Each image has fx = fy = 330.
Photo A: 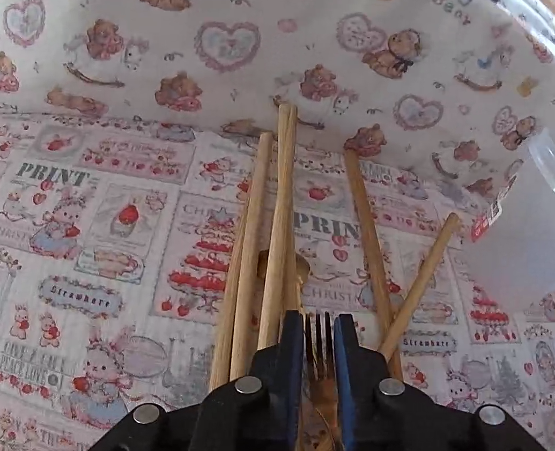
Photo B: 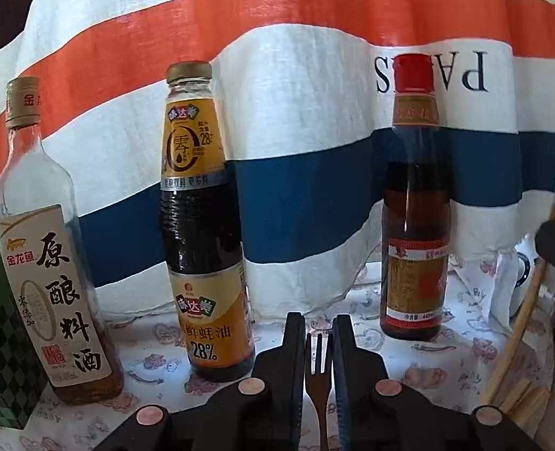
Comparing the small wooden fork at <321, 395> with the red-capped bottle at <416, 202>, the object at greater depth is the red-capped bottle.
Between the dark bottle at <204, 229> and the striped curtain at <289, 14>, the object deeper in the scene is the dark bottle.
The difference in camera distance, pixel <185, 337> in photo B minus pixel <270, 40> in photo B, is 8.4 cm.
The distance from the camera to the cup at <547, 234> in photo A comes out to 13.8 cm.
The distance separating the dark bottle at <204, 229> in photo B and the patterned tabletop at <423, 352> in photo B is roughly 21.1 cm.
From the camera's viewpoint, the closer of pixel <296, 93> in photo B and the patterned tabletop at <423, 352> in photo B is pixel <296, 93> in photo B.
